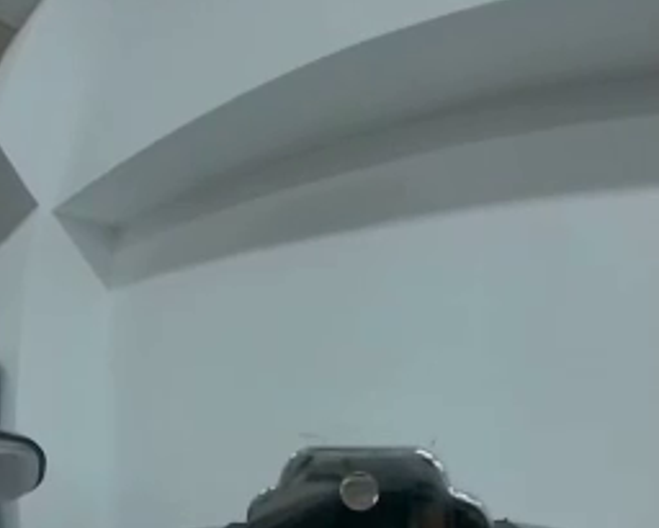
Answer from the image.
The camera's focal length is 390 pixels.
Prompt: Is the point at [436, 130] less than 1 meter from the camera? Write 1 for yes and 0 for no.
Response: 1

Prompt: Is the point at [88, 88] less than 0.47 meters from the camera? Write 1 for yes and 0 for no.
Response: 0

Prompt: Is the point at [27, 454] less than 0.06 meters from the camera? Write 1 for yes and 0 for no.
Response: 0

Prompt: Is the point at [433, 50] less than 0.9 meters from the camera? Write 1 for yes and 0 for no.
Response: 1

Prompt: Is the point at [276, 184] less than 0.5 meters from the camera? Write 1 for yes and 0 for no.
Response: 0

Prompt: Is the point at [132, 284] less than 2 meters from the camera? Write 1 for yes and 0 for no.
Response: 1

